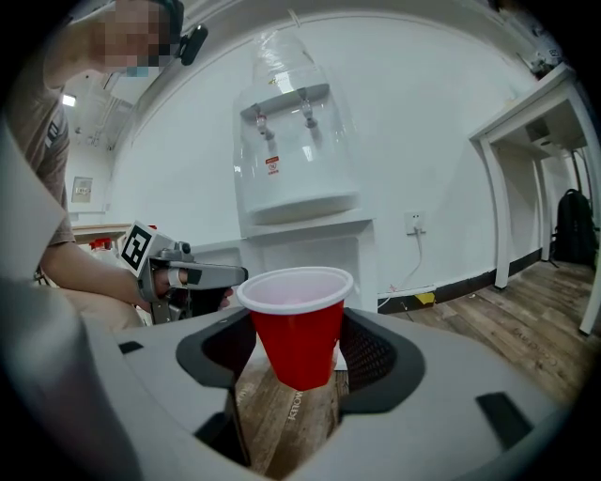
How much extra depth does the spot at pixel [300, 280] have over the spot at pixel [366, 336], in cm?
4.5 cm
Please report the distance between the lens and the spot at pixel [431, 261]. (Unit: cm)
45.7 cm
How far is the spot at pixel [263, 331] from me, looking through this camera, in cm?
7.0 cm
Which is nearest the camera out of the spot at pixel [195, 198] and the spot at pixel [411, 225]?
The spot at pixel [411, 225]
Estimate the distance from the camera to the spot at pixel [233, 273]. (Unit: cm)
17.9 cm
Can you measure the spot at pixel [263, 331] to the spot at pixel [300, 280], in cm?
4.4 cm
